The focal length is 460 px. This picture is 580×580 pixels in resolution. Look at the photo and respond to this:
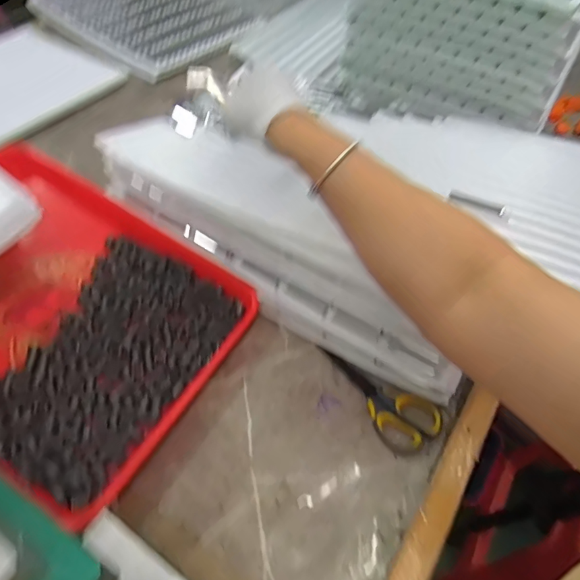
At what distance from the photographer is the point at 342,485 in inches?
17.58

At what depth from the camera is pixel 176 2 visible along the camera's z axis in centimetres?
111.4

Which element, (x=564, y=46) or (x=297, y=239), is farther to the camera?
(x=564, y=46)

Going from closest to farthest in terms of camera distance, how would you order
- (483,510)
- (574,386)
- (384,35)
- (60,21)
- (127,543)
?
(574,386)
(127,543)
(384,35)
(483,510)
(60,21)

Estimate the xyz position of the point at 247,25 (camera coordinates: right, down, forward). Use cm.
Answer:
(-9.6, -60.3, 102.3)

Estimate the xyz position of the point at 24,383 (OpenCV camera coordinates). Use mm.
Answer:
(-268, 94, 470)

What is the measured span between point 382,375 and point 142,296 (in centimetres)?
28.9

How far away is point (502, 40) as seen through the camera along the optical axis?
0.58m

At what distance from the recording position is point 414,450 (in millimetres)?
462

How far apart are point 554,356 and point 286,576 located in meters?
0.30

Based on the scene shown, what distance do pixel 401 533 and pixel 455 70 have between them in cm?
58.5

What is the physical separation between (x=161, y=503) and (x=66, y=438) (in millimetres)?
112

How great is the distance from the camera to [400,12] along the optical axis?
0.63 meters

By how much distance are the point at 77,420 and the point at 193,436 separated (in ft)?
0.37

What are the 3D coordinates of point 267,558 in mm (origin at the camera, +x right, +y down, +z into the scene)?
(-20, 234, 409)

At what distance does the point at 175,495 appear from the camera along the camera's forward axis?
0.44m

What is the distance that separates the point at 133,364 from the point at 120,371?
0.047 feet

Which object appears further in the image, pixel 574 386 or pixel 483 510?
pixel 483 510

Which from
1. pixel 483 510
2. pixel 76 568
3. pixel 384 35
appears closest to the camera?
pixel 76 568

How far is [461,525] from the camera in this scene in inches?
36.58

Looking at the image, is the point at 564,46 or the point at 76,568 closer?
the point at 76,568

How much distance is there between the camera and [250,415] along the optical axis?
490mm

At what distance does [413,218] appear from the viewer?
33.9 centimetres
